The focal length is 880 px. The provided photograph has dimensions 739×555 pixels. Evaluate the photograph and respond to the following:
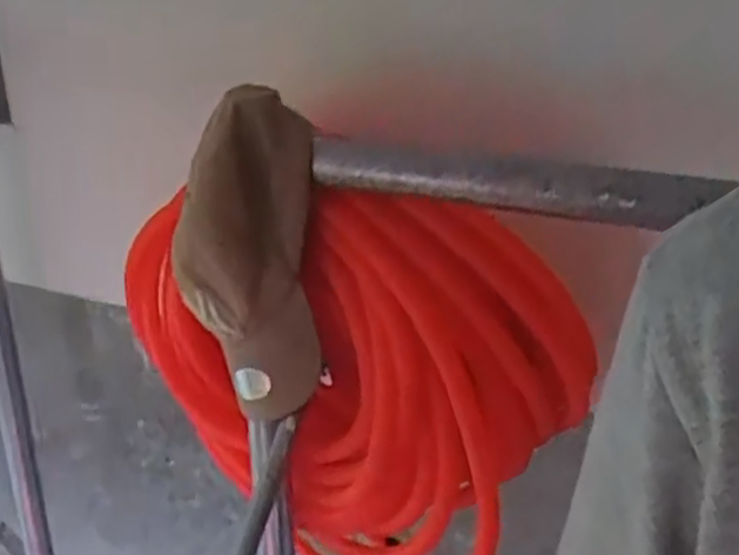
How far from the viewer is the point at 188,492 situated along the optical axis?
1804 mm

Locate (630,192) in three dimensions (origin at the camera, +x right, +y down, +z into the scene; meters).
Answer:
(0.196, -0.065, 0.685)

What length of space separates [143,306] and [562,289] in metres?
0.49

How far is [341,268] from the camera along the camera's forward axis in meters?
0.72

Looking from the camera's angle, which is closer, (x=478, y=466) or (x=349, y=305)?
(x=349, y=305)

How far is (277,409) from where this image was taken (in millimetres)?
848

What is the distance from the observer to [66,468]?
1.95m

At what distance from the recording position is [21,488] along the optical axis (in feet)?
4.00

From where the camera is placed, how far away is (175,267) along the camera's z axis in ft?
2.53

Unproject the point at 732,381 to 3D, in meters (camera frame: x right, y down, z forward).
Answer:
(0.096, 0.027, 0.244)

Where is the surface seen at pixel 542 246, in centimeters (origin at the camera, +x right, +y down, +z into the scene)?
(14.1, -2.6, 73.9)

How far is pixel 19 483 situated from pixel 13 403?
15.4cm

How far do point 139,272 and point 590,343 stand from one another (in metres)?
0.50

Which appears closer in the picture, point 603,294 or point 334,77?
point 603,294

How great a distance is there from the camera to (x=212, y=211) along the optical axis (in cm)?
74.3

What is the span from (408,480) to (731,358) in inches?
25.84

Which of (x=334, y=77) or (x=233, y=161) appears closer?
(x=233, y=161)

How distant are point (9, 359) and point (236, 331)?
473 mm

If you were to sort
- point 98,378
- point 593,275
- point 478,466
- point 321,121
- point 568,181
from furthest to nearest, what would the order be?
point 98,378 → point 321,121 → point 478,466 → point 593,275 → point 568,181

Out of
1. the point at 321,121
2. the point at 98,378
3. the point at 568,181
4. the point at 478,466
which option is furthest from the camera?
the point at 98,378

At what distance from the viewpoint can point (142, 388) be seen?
1894mm

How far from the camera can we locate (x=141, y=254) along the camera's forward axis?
99.1cm

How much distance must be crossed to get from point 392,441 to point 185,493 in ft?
3.58
